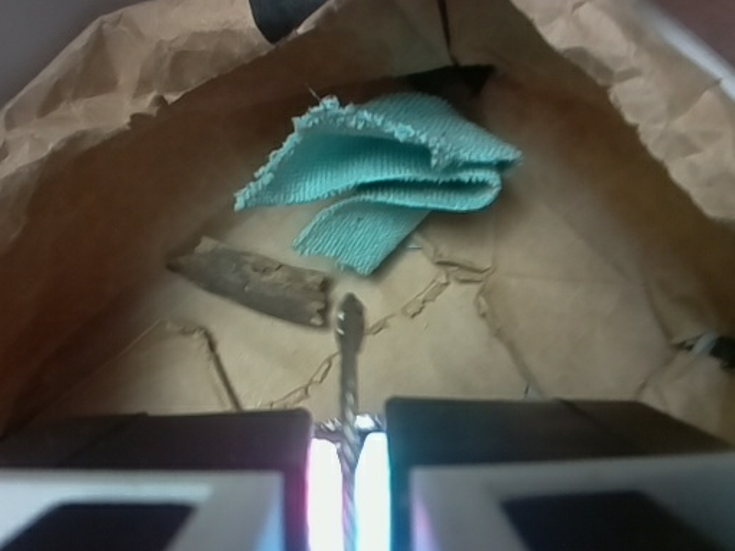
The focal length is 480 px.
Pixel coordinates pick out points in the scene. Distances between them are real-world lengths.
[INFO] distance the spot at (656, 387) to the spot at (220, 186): 19 cm
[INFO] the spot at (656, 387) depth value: 19 cm
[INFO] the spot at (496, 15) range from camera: 13 cm
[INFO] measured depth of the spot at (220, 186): 20 cm
